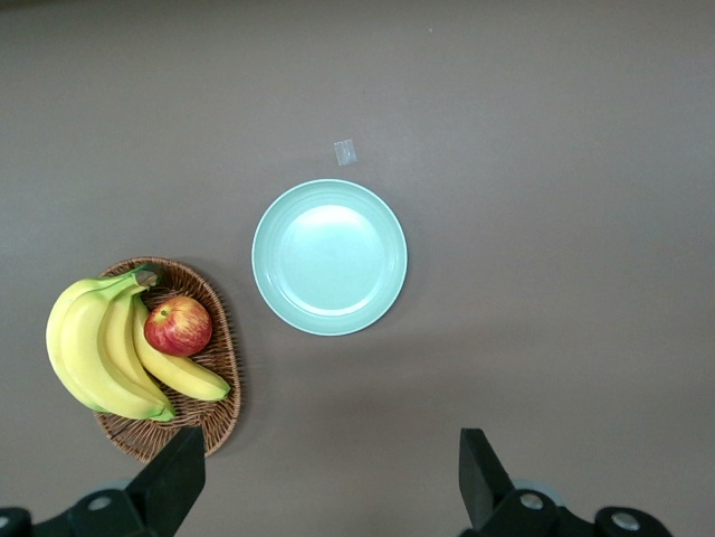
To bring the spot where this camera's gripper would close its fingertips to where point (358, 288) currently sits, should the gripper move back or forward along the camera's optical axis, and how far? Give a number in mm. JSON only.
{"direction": "forward", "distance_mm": 401}

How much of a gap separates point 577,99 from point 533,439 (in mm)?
443

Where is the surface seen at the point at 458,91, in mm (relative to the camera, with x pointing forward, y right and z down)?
(548, 124, -231)

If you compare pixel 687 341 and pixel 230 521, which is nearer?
pixel 687 341

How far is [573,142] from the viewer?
54.5 cm

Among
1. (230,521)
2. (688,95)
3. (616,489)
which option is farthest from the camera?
(230,521)

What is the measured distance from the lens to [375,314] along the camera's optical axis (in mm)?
553

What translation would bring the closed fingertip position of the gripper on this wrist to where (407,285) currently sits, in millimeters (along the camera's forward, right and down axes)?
(405, 71, -46)

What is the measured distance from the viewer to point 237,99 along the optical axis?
0.56 meters

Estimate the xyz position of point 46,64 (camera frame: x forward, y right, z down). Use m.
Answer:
(0.577, -0.422, -0.280)

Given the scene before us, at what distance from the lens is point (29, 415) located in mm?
616

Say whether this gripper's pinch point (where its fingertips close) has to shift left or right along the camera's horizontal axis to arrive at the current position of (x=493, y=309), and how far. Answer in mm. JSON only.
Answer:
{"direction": "right", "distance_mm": 183}

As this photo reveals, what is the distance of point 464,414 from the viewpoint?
0.58m

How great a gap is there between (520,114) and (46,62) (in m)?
0.63

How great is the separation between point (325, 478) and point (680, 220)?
0.57m

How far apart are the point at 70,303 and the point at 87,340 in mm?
46

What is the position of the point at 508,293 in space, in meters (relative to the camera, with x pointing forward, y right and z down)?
(0.563, 0.192, 0.026)

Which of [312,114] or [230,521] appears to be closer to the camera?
[312,114]

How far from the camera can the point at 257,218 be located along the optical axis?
0.57 metres

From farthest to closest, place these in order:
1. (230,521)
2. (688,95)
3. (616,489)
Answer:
1. (230,521)
2. (616,489)
3. (688,95)

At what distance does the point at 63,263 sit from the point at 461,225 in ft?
1.80

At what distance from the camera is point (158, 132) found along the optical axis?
1.884 feet

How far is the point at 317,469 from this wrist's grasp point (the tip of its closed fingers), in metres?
0.48

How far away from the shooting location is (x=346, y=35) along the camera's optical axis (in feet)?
1.81

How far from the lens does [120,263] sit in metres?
0.56

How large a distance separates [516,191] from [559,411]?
0.963ft

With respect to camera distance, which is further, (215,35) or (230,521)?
(230,521)
